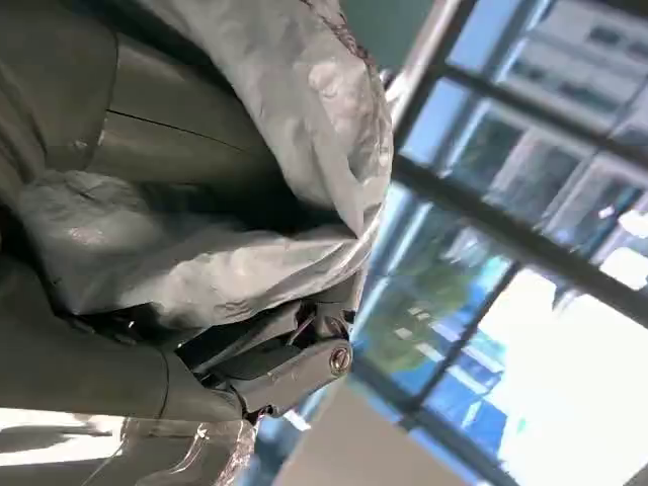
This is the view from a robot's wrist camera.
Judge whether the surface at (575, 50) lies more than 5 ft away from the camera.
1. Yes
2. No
1
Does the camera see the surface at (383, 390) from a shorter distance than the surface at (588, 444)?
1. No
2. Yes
1
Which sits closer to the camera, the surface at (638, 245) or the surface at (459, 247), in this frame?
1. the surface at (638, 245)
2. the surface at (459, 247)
1
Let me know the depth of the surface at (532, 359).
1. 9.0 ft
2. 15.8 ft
1
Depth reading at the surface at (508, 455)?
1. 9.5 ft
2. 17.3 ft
1
